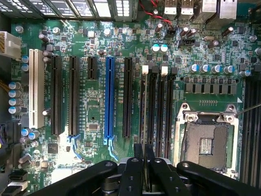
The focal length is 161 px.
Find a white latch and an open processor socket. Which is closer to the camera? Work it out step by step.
White latch: pixel (145, 69), depth ≈ 16.9 cm
Open processor socket: pixel (208, 140), depth ≈ 19.0 cm
Comparison: 16.9 < 19.0
Answer: white latch
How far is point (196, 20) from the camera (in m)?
0.177
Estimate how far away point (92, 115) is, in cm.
18.9
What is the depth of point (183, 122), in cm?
18.8
